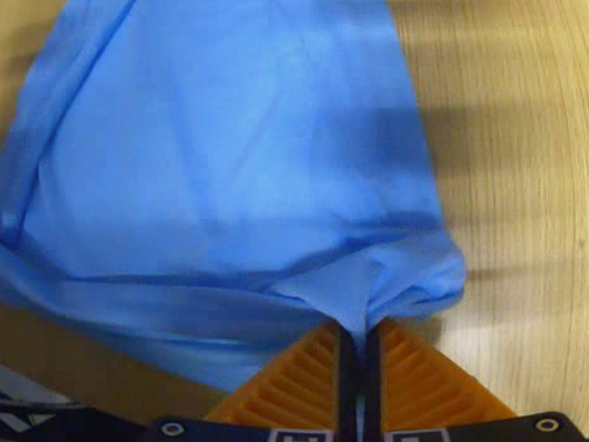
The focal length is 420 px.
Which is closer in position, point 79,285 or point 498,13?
point 498,13

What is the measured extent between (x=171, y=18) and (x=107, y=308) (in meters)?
0.189

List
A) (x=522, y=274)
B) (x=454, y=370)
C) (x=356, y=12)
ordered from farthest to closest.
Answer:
(x=356, y=12), (x=522, y=274), (x=454, y=370)

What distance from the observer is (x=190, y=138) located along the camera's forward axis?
0.197m

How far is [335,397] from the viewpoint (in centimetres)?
10.4

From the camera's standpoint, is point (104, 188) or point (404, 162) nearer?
point (404, 162)

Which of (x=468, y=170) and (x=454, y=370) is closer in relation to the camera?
(x=454, y=370)

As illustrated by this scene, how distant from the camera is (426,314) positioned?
164 millimetres

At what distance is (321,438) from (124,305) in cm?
14.6

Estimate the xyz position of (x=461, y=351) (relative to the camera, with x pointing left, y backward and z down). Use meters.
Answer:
(-0.072, -0.166, 0.070)

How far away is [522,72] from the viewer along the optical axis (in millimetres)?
165

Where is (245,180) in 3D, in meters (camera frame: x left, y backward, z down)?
(0.023, -0.189, -0.021)

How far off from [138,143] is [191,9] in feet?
0.318

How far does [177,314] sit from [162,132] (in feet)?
0.341

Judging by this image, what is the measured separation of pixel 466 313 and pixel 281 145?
12.2 centimetres

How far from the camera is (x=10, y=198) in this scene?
214 mm

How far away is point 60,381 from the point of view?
0.724 feet

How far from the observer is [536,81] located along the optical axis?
163 millimetres

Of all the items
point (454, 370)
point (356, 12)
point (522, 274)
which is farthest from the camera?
point (356, 12)

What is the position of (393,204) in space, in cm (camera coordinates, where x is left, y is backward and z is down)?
(-4.3, -17.3, -0.8)

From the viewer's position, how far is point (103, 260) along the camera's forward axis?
20.1 cm

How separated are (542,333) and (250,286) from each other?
136 mm

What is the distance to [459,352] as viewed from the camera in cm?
16.6
